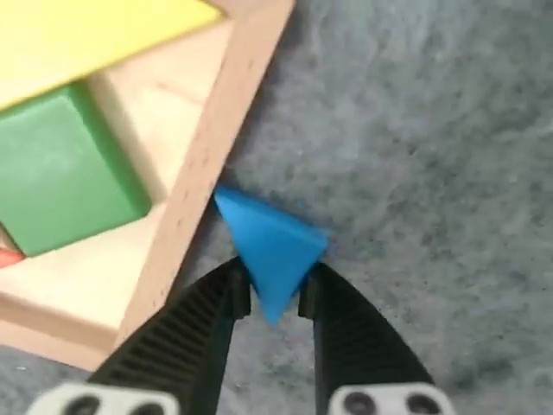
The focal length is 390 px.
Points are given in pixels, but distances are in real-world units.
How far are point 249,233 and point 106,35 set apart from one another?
0.06 metres

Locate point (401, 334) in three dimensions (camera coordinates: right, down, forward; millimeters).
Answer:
(42, 43, 129)

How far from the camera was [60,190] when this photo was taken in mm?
97

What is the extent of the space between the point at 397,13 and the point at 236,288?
7.9cm

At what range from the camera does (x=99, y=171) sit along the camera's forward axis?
9.5 cm

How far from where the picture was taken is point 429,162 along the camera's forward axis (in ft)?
0.34

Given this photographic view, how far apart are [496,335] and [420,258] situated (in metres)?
0.04

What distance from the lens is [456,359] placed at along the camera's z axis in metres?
0.13

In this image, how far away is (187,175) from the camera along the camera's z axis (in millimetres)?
99

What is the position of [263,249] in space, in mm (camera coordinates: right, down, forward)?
(-3, 13, 107)

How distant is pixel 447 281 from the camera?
121mm

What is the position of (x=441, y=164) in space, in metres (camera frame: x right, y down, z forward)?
(0.045, -0.010, 0.105)

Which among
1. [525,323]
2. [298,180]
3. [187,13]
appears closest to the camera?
[187,13]

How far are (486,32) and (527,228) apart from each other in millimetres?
57

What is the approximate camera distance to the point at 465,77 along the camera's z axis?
0.10 metres

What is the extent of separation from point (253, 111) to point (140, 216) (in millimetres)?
39

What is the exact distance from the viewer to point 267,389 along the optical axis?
13.8 centimetres

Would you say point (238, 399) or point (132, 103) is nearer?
point (132, 103)

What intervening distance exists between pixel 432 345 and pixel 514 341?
2.7cm

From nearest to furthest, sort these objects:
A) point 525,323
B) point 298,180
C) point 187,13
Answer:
point 187,13 < point 298,180 < point 525,323

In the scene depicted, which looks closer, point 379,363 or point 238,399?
point 379,363

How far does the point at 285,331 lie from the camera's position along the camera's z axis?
5.05 inches

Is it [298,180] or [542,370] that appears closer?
[298,180]
